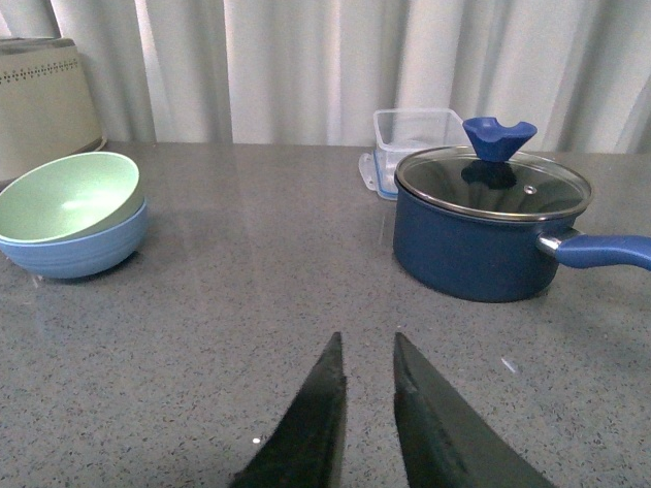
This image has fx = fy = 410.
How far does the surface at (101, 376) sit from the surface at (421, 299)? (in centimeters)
26.3 centimeters.
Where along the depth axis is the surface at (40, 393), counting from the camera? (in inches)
11.0 inches.
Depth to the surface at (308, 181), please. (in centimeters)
61.7 centimeters.
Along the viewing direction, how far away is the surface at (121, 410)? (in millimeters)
267 millimeters.
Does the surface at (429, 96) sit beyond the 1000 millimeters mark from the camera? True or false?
False.
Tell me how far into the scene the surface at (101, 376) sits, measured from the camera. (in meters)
0.292 meters.
